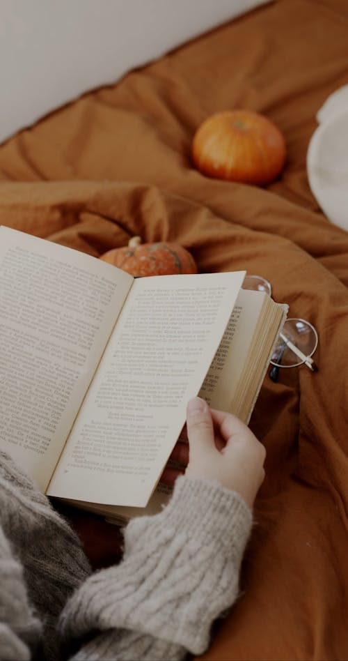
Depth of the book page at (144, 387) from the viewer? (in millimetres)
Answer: 725
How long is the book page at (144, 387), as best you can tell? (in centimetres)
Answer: 19.4
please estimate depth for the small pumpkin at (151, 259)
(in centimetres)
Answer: 88.1
